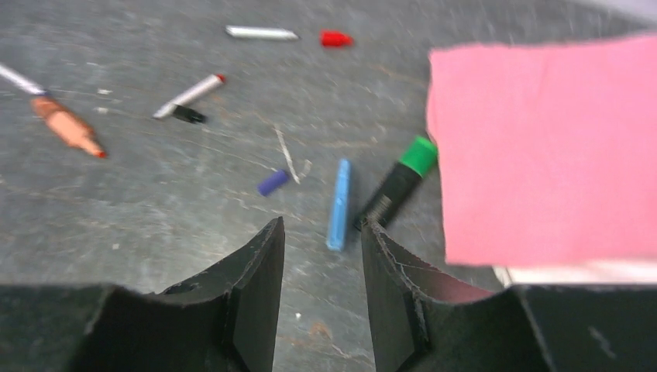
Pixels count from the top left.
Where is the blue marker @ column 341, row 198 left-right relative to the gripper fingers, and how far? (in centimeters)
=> 1.4 centimeters right
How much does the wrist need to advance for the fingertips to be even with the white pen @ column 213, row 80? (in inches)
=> Approximately 9.3 inches
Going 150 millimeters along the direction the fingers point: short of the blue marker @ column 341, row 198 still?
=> No
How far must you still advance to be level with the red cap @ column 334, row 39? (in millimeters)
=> Approximately 273 millimeters
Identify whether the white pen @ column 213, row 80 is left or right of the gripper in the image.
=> Left
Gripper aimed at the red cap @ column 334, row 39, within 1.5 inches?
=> No
